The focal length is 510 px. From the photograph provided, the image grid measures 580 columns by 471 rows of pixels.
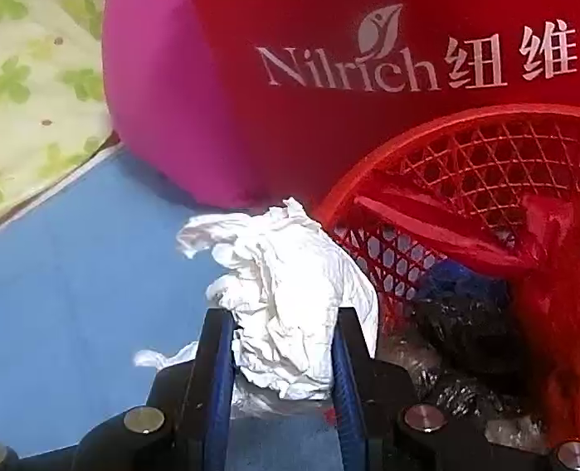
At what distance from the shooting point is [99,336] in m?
0.451

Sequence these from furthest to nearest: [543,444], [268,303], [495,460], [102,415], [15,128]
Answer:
[15,128] > [102,415] > [543,444] > [268,303] > [495,460]

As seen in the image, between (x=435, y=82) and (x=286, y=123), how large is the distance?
0.129m

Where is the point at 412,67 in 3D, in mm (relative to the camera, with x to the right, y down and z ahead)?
(74, -100, 288)

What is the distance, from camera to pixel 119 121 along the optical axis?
0.622 m

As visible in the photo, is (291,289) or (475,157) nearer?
(291,289)

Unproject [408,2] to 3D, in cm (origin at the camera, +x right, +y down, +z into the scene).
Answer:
(6.6, -12.7, 25.4)

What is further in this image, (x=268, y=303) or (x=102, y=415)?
(x=102, y=415)

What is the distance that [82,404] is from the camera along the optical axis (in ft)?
1.292

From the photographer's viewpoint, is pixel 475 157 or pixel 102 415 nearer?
pixel 475 157

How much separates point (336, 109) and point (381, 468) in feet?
0.978

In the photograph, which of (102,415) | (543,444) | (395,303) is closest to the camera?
(543,444)

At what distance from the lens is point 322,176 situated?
0.408m

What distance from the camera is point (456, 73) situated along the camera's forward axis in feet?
0.927

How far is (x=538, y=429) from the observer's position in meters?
0.191

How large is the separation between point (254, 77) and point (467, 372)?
0.250m

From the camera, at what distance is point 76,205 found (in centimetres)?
67.4

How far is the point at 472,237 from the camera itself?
0.881 feet

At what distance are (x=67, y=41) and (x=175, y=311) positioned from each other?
0.671m

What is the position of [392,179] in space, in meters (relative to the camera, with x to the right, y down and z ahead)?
(0.057, -0.031, 0.278)

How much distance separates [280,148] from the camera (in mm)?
408

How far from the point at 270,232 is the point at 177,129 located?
39.8 centimetres

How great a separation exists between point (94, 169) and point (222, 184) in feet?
1.111
